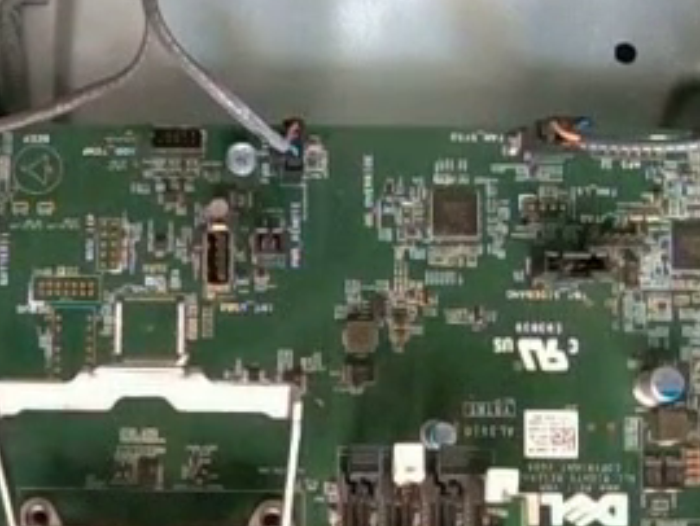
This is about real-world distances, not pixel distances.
Could you work out the distance between pixel x=117, y=42 and pixel x=94, y=361? Tell me briefly.
approx 8.8 cm
distance from camera to pixel x=35, y=244? Tell me briefly.
I'd estimate 24.4 cm.
Please compare pixel x=286, y=55 and pixel x=353, y=522 and say which is nearer to the camera. Tell me briefly.
Looks like pixel x=353, y=522.
Let me check the distance from pixel x=423, y=501 to pixel x=35, y=244. Tell me briefly.
About 11.1 cm, straight-line.
